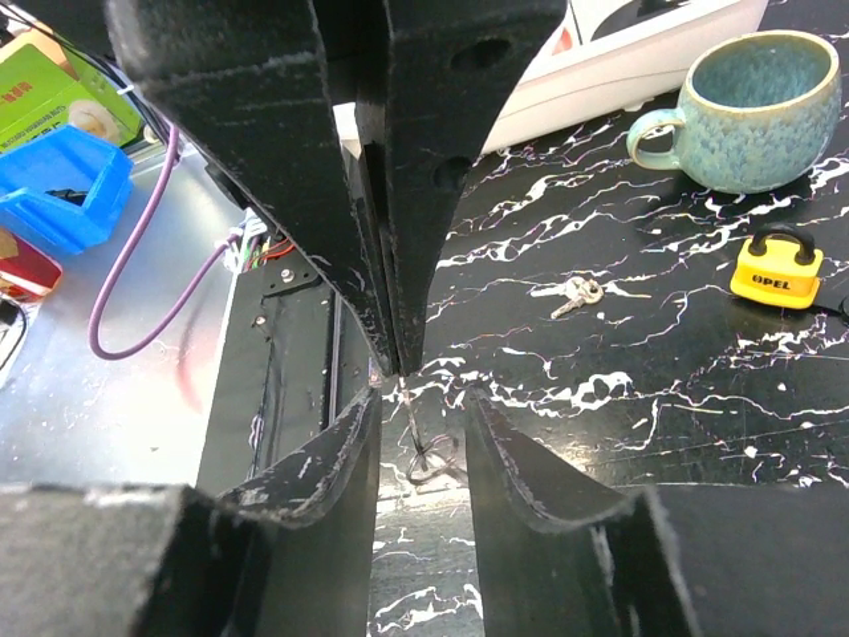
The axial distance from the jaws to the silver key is 8 inches.
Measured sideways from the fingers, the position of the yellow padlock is 9 inches right.
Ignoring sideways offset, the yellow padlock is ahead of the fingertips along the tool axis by 6 inches.
